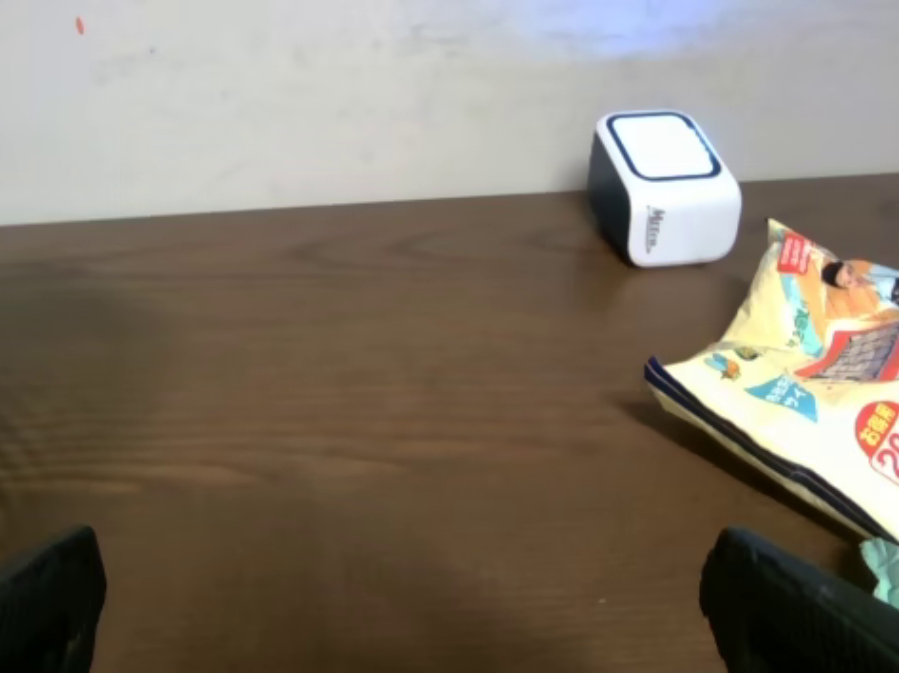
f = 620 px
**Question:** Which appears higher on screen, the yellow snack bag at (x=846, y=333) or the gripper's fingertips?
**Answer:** the yellow snack bag at (x=846, y=333)

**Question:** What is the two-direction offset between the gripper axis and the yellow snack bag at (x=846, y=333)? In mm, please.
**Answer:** right 246mm, down 70mm

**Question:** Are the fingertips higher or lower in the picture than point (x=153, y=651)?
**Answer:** higher

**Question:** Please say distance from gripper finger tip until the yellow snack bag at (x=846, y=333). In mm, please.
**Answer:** 345mm

